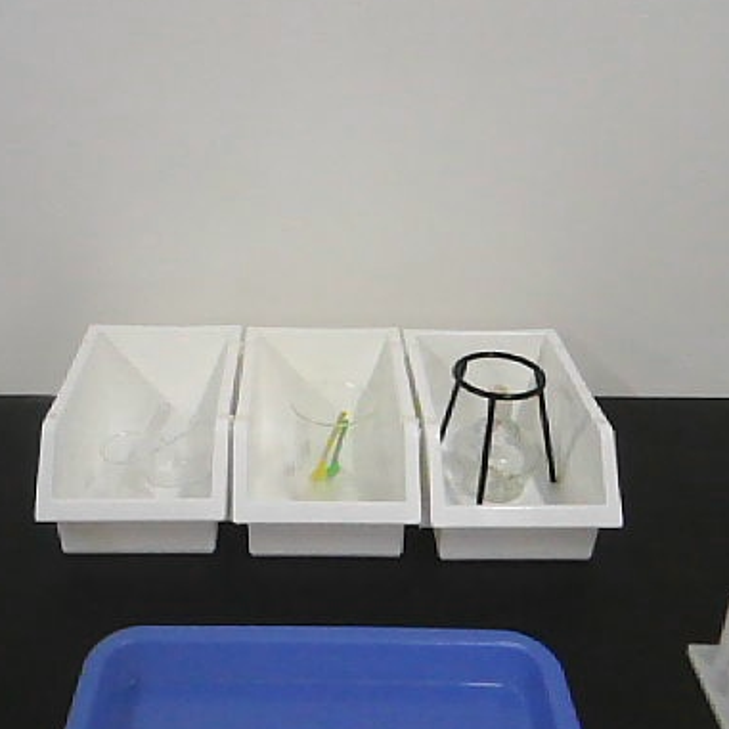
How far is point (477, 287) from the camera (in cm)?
101.2
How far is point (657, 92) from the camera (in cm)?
94.0
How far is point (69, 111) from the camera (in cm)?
93.8
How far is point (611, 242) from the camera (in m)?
0.996
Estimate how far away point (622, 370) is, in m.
1.064
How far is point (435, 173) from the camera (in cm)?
96.7
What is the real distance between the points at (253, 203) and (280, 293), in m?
0.106
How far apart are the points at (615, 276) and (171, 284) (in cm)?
47.9
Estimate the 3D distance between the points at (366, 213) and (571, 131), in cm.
22.2
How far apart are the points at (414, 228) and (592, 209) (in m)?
0.186
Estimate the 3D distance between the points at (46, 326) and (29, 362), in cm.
5.1
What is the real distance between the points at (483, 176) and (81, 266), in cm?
43.2
